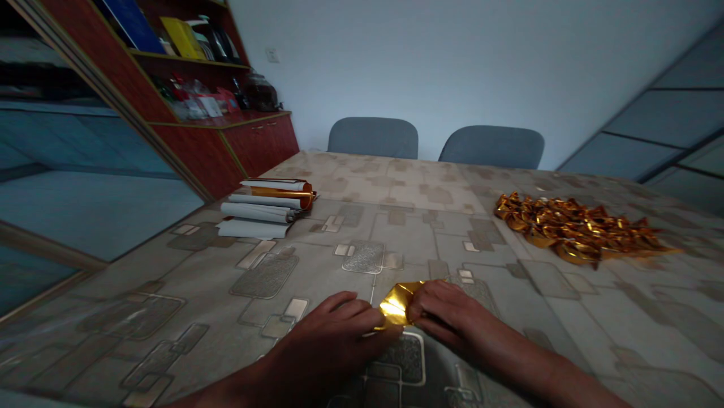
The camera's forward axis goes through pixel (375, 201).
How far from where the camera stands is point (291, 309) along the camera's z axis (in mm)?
231

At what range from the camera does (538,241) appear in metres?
0.345

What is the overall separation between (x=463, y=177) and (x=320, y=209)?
494 millimetres

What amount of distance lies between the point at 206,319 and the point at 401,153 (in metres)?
0.831

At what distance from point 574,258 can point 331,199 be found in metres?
0.514

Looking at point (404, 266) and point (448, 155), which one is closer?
point (404, 266)

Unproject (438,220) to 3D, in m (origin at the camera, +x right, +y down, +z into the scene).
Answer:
(0.144, 0.057, 0.407)

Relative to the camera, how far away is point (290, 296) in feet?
0.807

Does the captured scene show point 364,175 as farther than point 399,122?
No

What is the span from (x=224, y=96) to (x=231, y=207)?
1584 millimetres

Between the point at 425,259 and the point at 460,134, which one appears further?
the point at 460,134

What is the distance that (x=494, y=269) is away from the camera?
30.3 cm

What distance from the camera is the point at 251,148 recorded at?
1.169 meters

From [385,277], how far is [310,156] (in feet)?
2.137

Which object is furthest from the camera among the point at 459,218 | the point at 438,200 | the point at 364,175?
the point at 364,175

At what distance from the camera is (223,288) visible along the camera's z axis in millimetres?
250

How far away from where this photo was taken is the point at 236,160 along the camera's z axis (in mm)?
1117

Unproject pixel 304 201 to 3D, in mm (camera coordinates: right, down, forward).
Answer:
(-173, -1, 432)

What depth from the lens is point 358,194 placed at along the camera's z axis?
1.596ft

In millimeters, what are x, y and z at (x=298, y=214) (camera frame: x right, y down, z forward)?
(-169, 39, 388)

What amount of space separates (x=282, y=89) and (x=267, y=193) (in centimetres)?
196.8

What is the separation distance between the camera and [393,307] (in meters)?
0.240

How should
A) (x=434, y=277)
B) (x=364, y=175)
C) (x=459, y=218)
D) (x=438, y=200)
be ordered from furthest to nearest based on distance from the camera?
(x=364, y=175) > (x=438, y=200) > (x=459, y=218) > (x=434, y=277)
